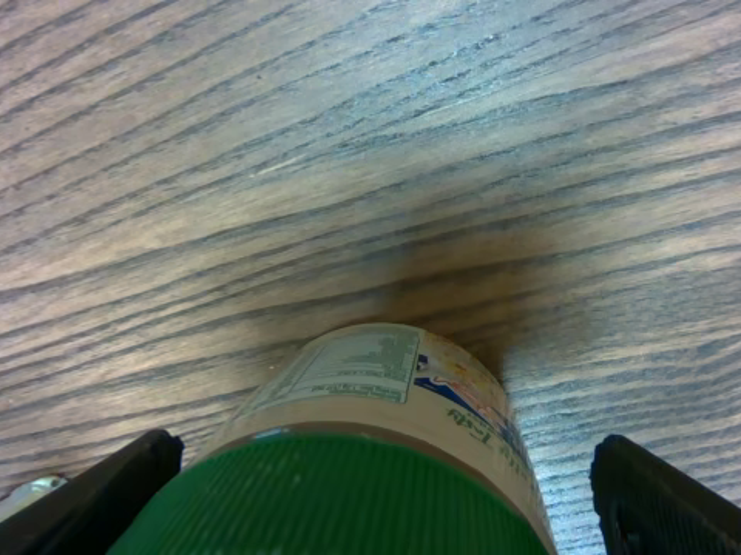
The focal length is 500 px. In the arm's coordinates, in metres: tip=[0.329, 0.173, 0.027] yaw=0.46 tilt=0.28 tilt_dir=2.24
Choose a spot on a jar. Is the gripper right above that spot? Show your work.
Jar: pixel (358, 378)
Where the gripper would land: (408, 389)
Gap right in the image ≈ -0.007 m
Gap up in the image ≈ 0.018 m
Image right, in the arm's axes = (cos(yaw), sin(yaw)) = (cos(0.46), sin(0.46)) = (0.896, 0.444)
Image up, in the arm's axes = (-sin(yaw), cos(yaw)) = (-0.444, 0.896)
Move = gap right × image right + gap up × image up = -0.007 × (0.896, 0.444) + 0.018 × (-0.444, 0.896) = (-0.014, 0.013) m
Target = tip + move = (0.329, 0.173) + (-0.014, 0.013) = (0.315, 0.186) m
Length of the move = √((-0.014)² + 0.013²) = 0.019 m
Lined up (within 0.02 m)? 0.019 < 0.02, so yes
